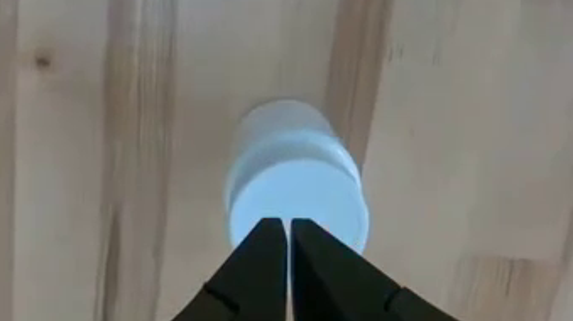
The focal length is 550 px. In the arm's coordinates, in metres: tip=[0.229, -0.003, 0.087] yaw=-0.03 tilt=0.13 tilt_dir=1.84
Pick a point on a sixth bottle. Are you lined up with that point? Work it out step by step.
Sixth bottle: pixel (293, 184)
Where the gripper would land: (290, 206)
Offset right in the picture: about 0.001 m
Offset up in the picture: about 0.005 m
Picture right, in the arm's axes = (cos(yaw), sin(yaw)) = (cos(-0.03), sin(-0.03)) = (1.000, -0.030)
Picture up, in the arm's axes = (-sin(yaw), cos(yaw)) = (0.030, 1.000)
Move = offset right * picture right + offset up * picture up = 0.001 * (1.000, -0.030) + 0.005 * (0.030, 1.000) = (0.001, 0.005) m
Target = tip + move = (0.229, -0.003) + (0.001, 0.005) = (0.230, 0.002) m
Distance to move = sqrt(0.001^2 + 0.005^2) = 0.005 m
Lined up (within 0.02 m)? 0.005 < 0.02, so yes
